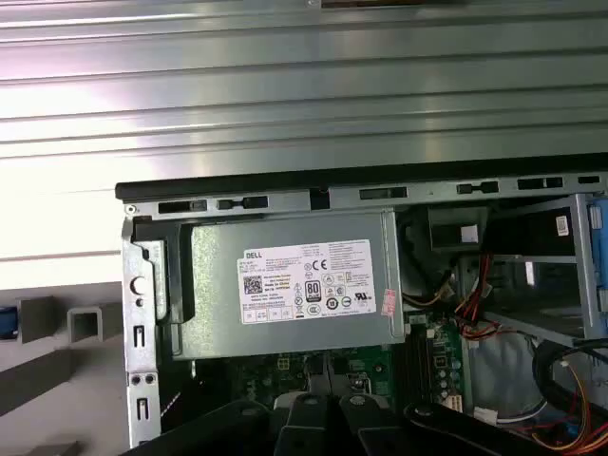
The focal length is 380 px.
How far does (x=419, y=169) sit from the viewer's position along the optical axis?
0.211m

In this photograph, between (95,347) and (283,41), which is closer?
(95,347)

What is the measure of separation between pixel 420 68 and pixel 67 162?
37.2 centimetres

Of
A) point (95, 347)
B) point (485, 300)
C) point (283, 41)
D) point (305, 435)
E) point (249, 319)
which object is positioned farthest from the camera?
point (283, 41)

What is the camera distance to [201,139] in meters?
0.378

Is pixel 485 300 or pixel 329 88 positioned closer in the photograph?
pixel 485 300

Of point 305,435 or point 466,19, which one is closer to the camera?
point 305,435

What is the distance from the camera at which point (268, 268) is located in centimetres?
21.6

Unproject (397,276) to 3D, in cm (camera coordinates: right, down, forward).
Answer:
(5.4, 2.6, 21.7)

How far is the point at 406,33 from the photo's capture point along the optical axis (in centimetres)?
38.8

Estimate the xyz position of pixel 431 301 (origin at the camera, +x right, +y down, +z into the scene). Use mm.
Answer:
(106, 57, 310)

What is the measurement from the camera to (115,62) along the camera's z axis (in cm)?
38.1

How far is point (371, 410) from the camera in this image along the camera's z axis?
0.111 m

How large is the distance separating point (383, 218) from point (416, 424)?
130mm

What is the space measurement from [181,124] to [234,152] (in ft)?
0.198

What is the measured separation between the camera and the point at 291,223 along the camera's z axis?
217 millimetres

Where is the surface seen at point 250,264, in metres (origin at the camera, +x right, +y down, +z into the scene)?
(-0.031, 0.018, 0.216)

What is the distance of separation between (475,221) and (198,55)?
317 millimetres

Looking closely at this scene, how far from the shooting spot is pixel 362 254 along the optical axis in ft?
0.714

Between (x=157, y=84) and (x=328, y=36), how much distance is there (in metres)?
0.182

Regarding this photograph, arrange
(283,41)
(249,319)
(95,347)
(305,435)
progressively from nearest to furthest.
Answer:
(305,435) < (249,319) < (95,347) < (283,41)

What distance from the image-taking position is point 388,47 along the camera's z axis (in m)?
0.387

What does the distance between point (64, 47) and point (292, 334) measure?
0.382m
